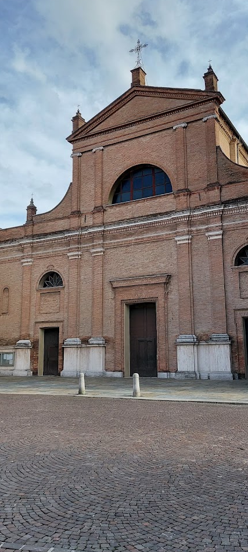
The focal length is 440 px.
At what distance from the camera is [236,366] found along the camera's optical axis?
1790 cm

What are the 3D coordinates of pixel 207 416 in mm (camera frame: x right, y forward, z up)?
(1695, 8950, -2850)

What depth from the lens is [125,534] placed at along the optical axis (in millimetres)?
3519

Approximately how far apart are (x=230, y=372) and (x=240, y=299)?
2980 millimetres

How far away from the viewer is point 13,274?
25.5 metres

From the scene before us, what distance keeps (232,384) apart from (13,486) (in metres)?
12.4

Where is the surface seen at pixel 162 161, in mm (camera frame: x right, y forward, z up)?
(1887, 21450, 5625)

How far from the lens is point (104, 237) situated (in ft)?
73.3

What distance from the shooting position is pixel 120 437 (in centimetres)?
707

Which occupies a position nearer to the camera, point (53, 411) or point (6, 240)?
point (53, 411)

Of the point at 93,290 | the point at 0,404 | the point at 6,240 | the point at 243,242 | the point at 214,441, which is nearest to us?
the point at 214,441

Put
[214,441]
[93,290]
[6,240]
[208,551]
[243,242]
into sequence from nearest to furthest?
[208,551] < [214,441] < [243,242] < [93,290] < [6,240]

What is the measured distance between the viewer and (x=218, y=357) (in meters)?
18.1

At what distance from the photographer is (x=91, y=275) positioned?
73.3 feet

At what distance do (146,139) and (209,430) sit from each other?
17.5 meters

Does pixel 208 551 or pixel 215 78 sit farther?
pixel 215 78

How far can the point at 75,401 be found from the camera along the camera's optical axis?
11.9 meters

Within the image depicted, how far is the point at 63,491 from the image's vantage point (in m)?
4.57

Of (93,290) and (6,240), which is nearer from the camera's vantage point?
(93,290)

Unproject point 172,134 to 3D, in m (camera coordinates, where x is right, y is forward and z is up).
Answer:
(2.39, 21.32, 6.94)

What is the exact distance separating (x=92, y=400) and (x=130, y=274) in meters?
9.77

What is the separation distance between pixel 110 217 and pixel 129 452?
17282 millimetres

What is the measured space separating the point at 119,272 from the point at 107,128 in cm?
795
